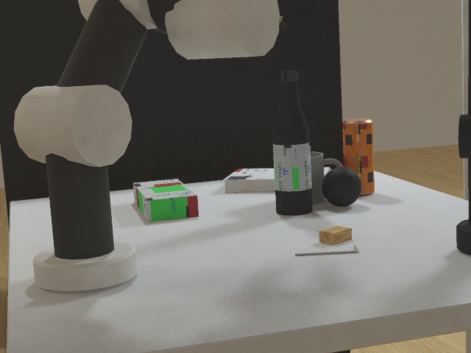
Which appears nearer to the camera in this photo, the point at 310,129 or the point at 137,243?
the point at 137,243

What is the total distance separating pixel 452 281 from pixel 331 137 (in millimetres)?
971

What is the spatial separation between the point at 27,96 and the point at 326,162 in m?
0.60

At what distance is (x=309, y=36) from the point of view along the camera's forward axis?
5.952ft

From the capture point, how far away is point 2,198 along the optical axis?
514.9 centimetres

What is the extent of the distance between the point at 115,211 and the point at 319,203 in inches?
14.00

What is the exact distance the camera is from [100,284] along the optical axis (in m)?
0.95

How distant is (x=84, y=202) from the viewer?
37.69 inches

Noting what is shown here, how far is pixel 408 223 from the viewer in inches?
47.56

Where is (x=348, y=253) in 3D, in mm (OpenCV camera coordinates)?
(148, 101, 1057)

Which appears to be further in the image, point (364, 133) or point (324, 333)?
point (364, 133)

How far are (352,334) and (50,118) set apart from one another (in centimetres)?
41.8

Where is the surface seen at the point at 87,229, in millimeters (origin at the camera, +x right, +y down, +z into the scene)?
(-176, 63, 963)

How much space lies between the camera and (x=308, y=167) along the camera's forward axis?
130.5cm

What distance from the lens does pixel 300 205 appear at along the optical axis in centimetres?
130.3

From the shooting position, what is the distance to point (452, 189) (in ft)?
15.11

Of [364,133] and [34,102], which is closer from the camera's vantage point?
[34,102]
